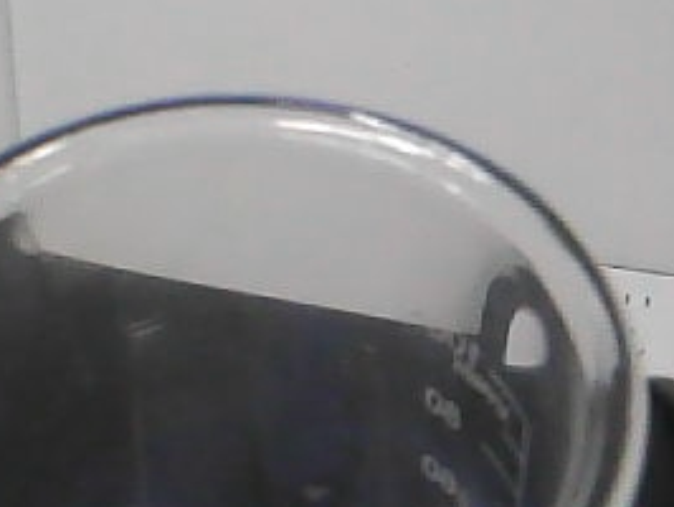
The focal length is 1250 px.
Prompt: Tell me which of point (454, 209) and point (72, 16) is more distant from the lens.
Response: Point (72, 16).

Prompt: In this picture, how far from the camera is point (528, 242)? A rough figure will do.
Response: 0.11 meters.

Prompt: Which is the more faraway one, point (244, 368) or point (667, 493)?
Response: Point (244, 368).

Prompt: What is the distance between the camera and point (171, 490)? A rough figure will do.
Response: 0.12 meters.

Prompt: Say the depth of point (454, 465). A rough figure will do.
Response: 0.12 meters.

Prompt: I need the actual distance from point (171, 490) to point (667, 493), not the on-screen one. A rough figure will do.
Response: 0.05 meters.

